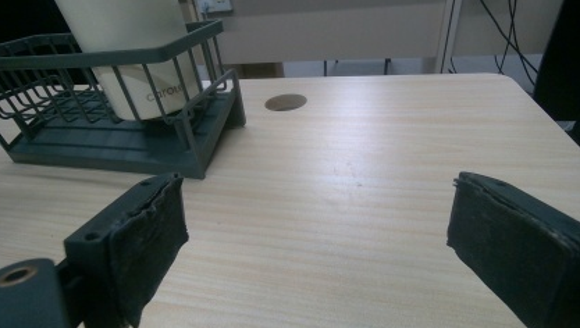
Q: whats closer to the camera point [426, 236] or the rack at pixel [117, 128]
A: Should be point [426, 236].
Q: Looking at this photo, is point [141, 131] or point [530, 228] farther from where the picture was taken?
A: Farther: point [141, 131]
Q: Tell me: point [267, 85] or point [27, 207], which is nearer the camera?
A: It looks like point [27, 207] is nearer.
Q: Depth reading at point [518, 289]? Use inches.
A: About 2.8 inches from the camera.
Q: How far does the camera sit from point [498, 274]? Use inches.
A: It's about 3.0 inches away.
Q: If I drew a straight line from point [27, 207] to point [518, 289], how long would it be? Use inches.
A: 12.4 inches or so.
